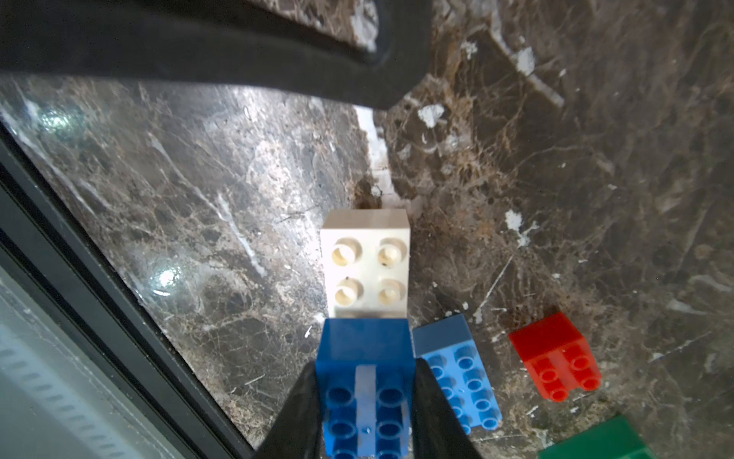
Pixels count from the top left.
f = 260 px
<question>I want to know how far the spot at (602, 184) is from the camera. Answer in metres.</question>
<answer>Approximately 0.118 metres.</answer>
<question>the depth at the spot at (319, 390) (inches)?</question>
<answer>Roughly 3.3 inches.</answer>
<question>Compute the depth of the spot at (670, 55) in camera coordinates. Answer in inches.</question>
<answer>The camera is 3.9 inches from the spot at (670, 55).</answer>
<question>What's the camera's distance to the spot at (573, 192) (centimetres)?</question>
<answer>Close to 12.0 centimetres.</answer>
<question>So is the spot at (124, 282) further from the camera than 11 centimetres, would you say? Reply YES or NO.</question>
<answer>YES</answer>
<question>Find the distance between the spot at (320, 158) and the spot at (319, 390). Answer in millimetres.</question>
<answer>Best guess: 87 millimetres.</answer>
